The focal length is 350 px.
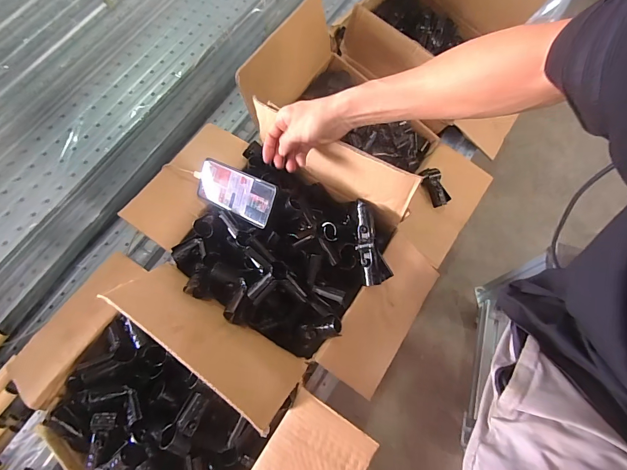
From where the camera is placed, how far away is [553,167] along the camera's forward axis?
105.0 centimetres

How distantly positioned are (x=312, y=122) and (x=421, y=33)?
565mm

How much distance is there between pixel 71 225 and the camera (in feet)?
2.453

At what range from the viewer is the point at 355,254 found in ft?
1.956

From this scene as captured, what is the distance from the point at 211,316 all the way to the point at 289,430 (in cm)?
20.1

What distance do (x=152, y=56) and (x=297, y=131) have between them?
0.562 m

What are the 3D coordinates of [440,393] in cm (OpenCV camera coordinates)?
(28.5, 35.7, 81.9)

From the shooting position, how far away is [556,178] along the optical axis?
104.7 cm

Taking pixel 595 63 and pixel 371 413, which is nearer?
pixel 595 63

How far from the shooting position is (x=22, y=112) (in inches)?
26.57

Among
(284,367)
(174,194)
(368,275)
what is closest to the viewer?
(284,367)

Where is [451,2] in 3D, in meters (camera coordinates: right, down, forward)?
(0.341, -0.579, 0.906)

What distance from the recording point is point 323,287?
1.897 ft

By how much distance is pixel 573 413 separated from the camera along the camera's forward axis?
0.331 meters

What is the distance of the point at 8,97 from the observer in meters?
0.647

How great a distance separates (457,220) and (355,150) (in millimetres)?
324

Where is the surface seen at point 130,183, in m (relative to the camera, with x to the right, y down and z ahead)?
(-0.448, -0.127, 0.837)

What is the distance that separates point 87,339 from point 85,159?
379mm

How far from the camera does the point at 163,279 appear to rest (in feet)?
1.852

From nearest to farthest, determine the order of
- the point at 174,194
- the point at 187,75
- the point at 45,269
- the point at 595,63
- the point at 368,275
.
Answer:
the point at 595,63 → the point at 368,275 → the point at 174,194 → the point at 45,269 → the point at 187,75

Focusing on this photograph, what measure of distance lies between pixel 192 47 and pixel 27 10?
1.051 ft

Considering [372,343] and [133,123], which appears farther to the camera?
[133,123]

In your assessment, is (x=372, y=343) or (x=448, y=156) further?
(x=448, y=156)
